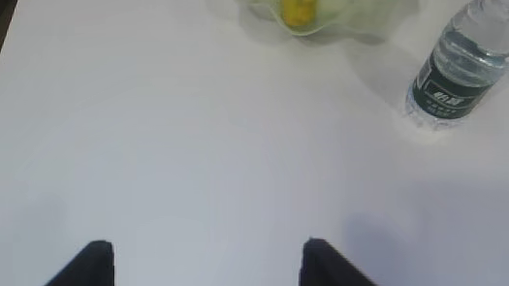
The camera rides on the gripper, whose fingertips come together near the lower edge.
**Question:** What lateral correction lines the TCP up with the bottle seen at x=466, y=62 in m?
**Answer:** 0.210 meters to the right.

**Question:** What forward distance along the tool axis separates the fingertips from the bottle seen at x=466, y=62 in m?
**Answer:** 0.285 meters.

